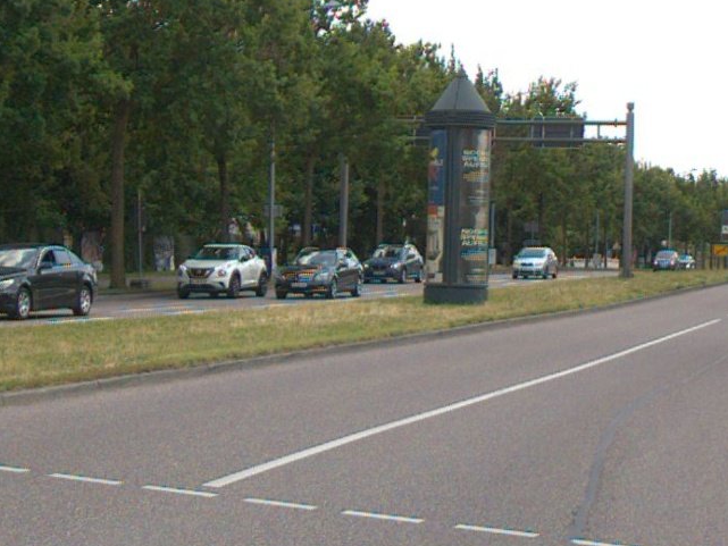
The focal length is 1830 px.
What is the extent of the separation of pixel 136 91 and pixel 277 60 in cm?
458

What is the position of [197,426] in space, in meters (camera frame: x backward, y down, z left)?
(-14.98, 1.19, 1.37)

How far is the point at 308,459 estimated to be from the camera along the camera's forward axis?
1313 centimetres

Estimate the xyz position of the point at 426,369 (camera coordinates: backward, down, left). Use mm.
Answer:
(-22757, 1144, -767)

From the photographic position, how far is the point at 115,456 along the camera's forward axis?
12.6 meters

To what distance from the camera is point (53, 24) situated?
48329 mm

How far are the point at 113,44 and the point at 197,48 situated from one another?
252cm

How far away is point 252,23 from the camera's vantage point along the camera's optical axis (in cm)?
5238

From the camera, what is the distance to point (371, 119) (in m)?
74.4

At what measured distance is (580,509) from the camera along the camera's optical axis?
11.4m

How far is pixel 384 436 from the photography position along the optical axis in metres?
14.9

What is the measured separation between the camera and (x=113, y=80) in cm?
4810

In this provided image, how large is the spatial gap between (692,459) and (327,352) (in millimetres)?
10354

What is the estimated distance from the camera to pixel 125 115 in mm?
56313

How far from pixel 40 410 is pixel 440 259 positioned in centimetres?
2804

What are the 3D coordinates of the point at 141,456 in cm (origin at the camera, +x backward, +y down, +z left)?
(-1269, 122, 155)
